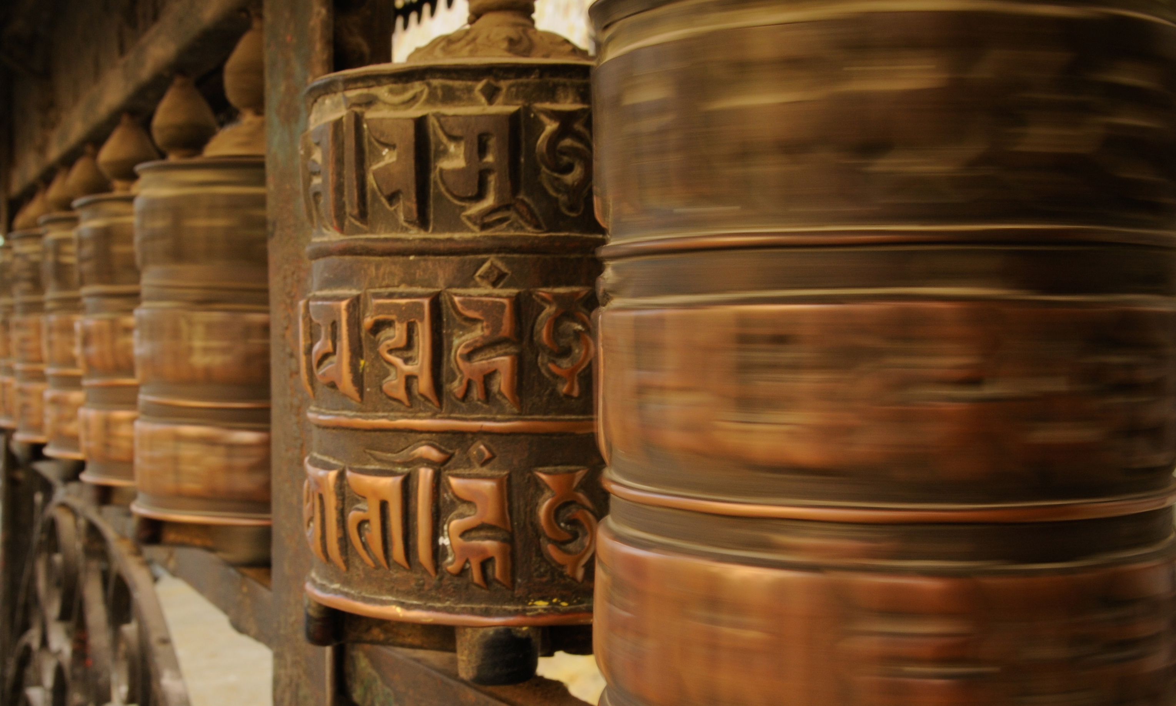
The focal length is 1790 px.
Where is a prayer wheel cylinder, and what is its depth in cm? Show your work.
Location: (454, 345)
Edge pixels: (473, 29), (478, 679)
Size in the image = √((478 - 473)² + (679 - 29)²) = 650 px
Physical size ≈ 33.0 cm
Distance = focal length × physical size / size in the image = 1790 × 33.0 / 650 = 90.9 cm
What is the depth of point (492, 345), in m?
0.902
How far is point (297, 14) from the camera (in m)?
1.130
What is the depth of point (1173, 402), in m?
0.675
